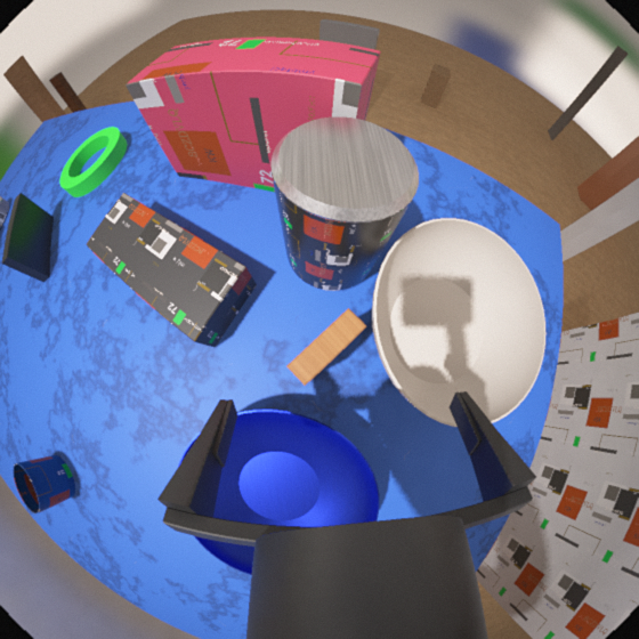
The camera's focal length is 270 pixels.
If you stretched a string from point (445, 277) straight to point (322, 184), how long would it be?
~0.151 m
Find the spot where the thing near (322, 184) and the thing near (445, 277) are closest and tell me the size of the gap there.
~0.004 m
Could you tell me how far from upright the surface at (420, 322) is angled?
~90 deg
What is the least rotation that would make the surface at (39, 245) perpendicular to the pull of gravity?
~90 deg
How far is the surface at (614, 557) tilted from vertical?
~0 deg
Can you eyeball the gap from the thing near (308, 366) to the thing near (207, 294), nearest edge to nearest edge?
~0.061 m
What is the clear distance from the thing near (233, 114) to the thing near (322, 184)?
~0.006 m
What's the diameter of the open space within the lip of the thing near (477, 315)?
~0.138 m
